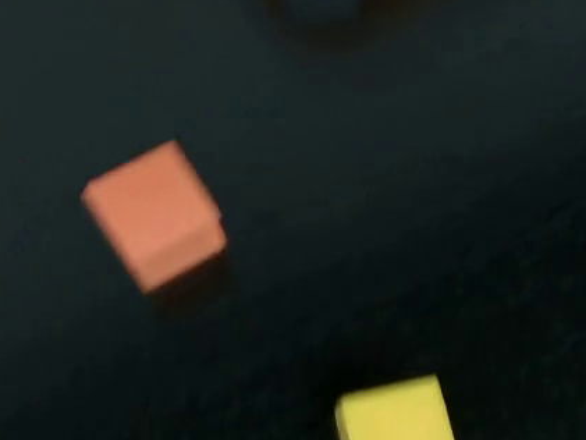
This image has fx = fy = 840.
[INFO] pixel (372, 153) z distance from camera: 377 millimeters.
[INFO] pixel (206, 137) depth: 379 millimeters.
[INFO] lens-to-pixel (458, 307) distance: 351 millimeters.
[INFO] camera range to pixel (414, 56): 395 millimeters.
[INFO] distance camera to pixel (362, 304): 351 millimeters.
